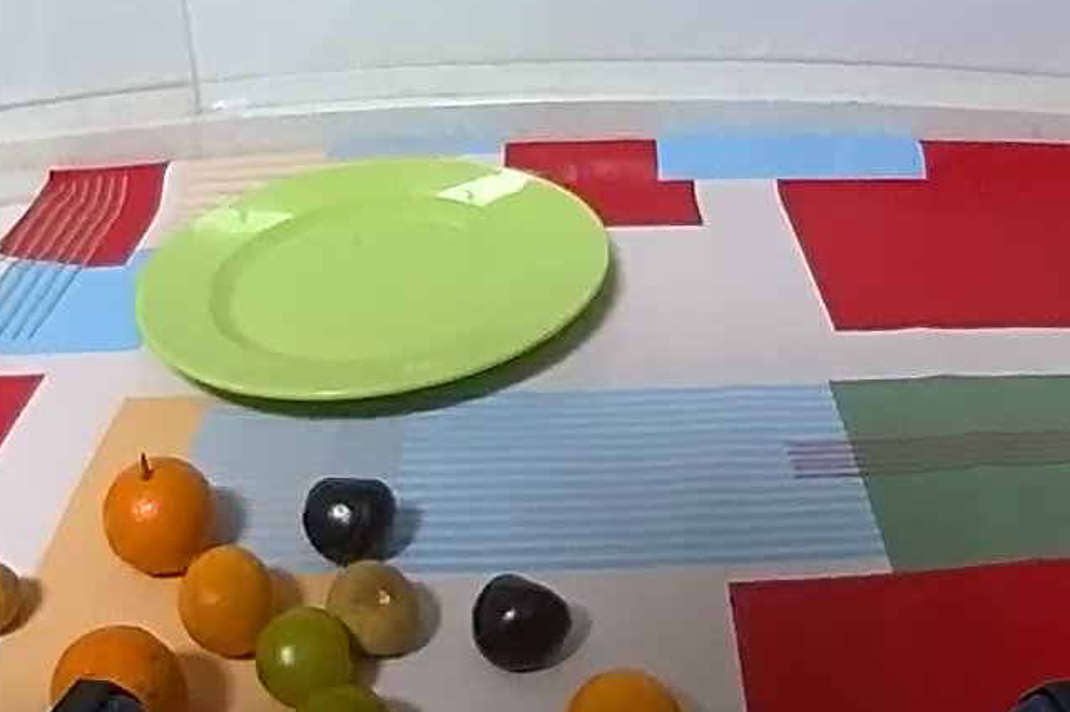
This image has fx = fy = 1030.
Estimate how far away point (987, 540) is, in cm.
33.1
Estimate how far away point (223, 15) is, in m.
0.549
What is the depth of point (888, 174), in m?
0.559
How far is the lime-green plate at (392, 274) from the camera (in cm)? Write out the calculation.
Real size ≈ 21.6 cm
Edge pixels: (138, 311), (607, 248)
Apparent size = √((607 - 138)² + (311 - 248)²) = 473 px
Distance from the camera = focal length · real size / apparent size = 1030 · 21.6 / 473 = 47.0 cm
